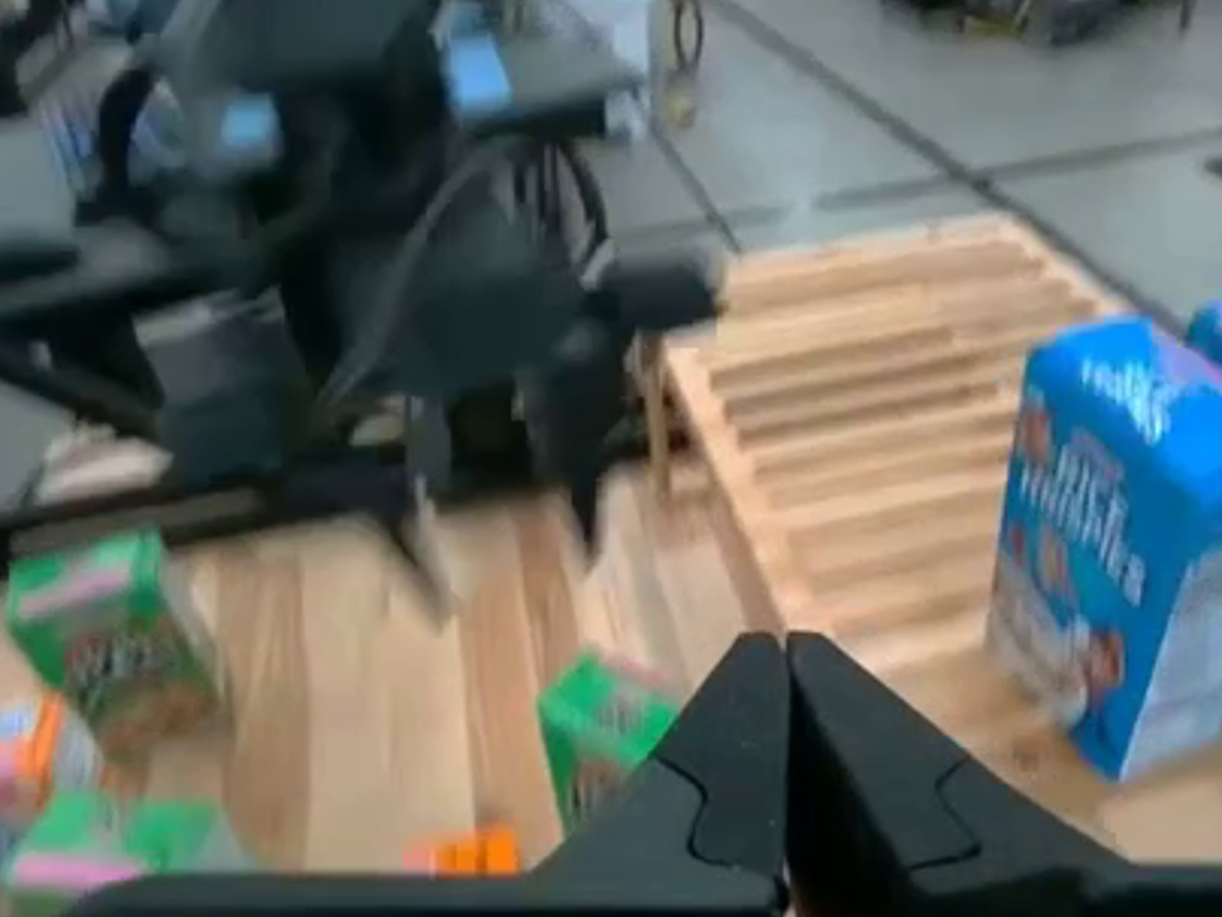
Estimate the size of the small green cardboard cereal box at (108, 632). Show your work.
True span ≈ 11.4 cm
Edge pixels: (68, 551), (159, 733)
Span in the image = √((159 - 68)² + (733 - 551)²) = 203 px
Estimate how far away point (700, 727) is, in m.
0.08
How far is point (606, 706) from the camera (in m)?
0.41
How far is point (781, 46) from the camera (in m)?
4.66
